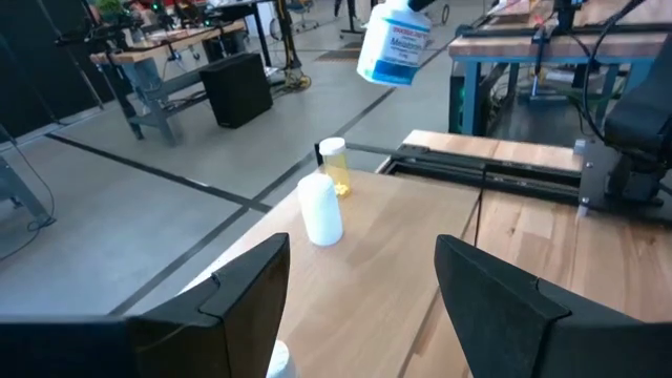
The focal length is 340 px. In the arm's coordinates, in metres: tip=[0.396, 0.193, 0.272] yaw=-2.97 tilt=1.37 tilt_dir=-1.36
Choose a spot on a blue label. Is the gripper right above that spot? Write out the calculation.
Blue label: pixel (396, 43)
Going straight down, the gripper lands: below the image
Gap right in the image ≈ 0.039 m
Gap up in the image ≈ 0.197 m
Image right, in the arm's axes = (cos(yaw), sin(yaw)) = (cos(-2.97), sin(-2.97)) = (-0.985, -0.171)
Image up, in the arm's axes = (-sin(yaw), cos(yaw)) = (0.171, -0.985)
Move = gap right * image right + gap up * image up = 0.039 * (-0.985, -0.171) + 0.197 * (0.171, -0.985) = (-0.005, -0.201) m
Target = tip + move = (0.396, 0.193) + (-0.005, -0.201) = (0.391, -0.008) m
Distance to move = sqrt((-0.005)^2 + (-0.201)^2) = 0.201 m
Lined up (within 0.02 m)? 0.201 >= 0.02, so no
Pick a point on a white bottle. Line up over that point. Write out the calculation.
White bottle: pixel (320, 211)
Going straight down, the gripper lands: below the image
Gap right in the image ≈ -0.041 m
Gap up in the image ≈ 0.158 m
Image right, in the arm's axes = (cos(yaw), sin(yaw)) = (cos(-2.97), sin(-2.97)) = (-0.985, -0.171)
Image up, in the arm's axes = (-sin(yaw), cos(yaw)) = (0.171, -0.985)
Move = gap right * image right + gap up * image up = -0.041 * (-0.985, -0.171) + 0.158 * (0.171, -0.985) = (0.067, -0.149) m
Target = tip + move = (0.396, 0.193) + (0.067, -0.149) = (0.463, 0.044) m
Distance to move = sqrt(0.067^2 + (-0.149)^2) = 0.163 m
Lined up before moving (within 0.02 m)? 0.163 >= 0.02, so no
